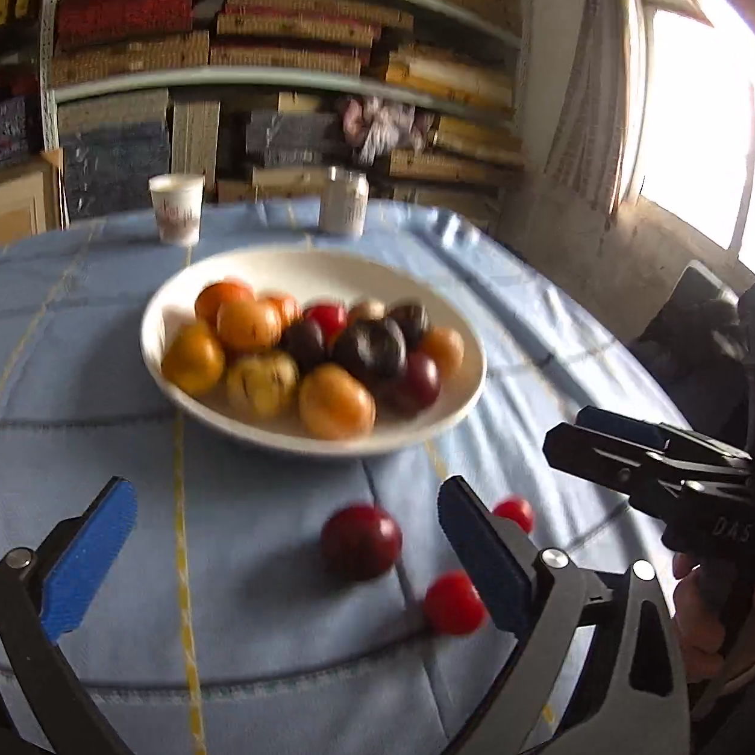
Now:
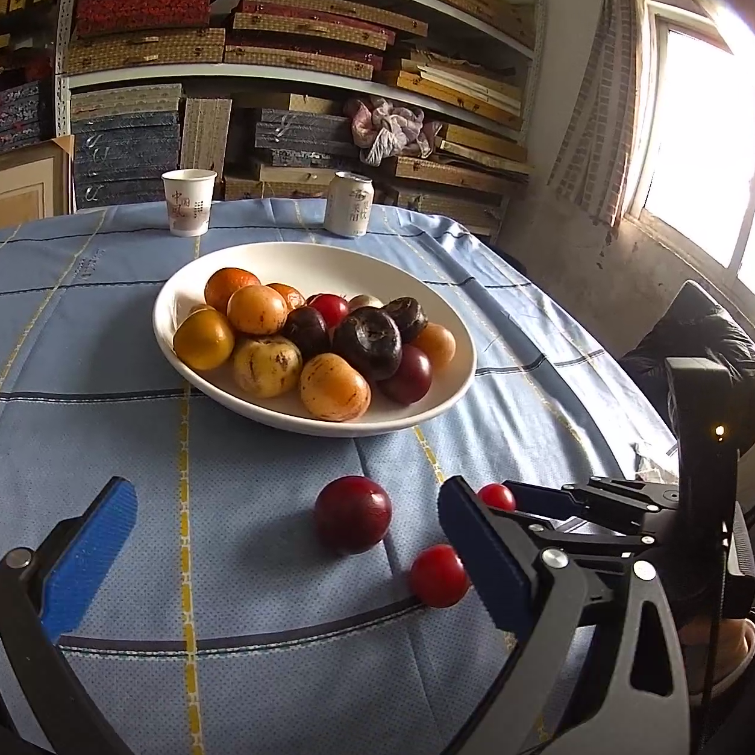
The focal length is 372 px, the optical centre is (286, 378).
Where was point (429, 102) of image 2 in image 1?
[420, 96]
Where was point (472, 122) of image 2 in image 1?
[463, 114]
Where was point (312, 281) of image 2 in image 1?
[308, 287]
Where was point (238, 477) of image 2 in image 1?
[237, 506]
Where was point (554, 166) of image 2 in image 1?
[548, 154]
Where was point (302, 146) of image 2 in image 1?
[293, 148]
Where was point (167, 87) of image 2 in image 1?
[154, 95]
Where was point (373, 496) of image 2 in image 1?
[383, 522]
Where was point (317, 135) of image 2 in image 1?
[308, 135]
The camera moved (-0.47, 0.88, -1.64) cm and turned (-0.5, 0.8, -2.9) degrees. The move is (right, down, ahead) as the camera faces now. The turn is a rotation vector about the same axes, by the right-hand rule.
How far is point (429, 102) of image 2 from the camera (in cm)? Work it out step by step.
Same point in image 1: (420, 96)
Lens distortion: too large to triangulate
Depth by eye ≈ 106.7 cm
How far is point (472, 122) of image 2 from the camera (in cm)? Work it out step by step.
Same point in image 1: (463, 114)
Lens distortion: too large to triangulate
Depth by eye ≈ 112.8 cm
